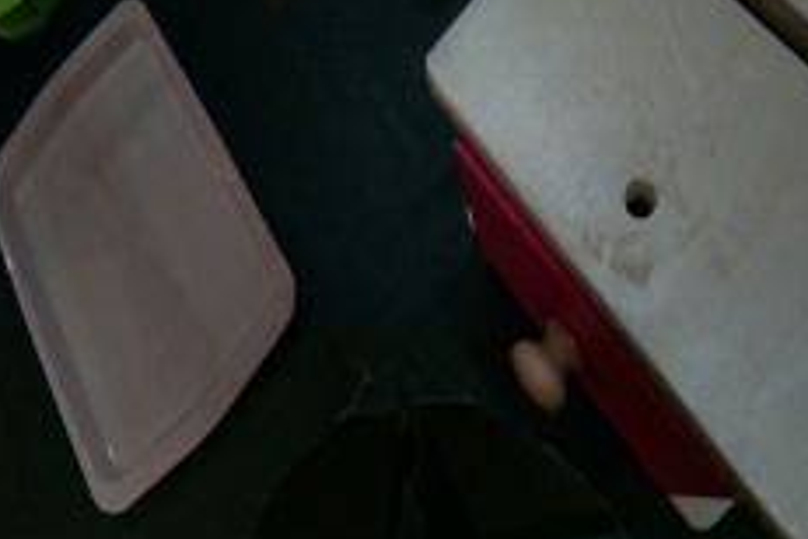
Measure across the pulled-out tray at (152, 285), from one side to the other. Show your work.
Real span ~ 25.0 cm
Edge pixels: (45, 93), (213, 428)
Span in pixels = sqrt((213 - 45)**2 + (428 - 93)**2) = 375 px
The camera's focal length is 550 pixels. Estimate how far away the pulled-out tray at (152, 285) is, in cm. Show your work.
Depth = focal length * real span / span in pixels = 550 * 25.0 / 375 = 36.7 cm
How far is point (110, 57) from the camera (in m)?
0.397
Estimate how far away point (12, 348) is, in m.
0.374
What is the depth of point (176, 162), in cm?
36.0
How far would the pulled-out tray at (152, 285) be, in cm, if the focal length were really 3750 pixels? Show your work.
Depth = focal length * real span / span in pixels = 3750 * 25.0 / 375 = 250.0 cm
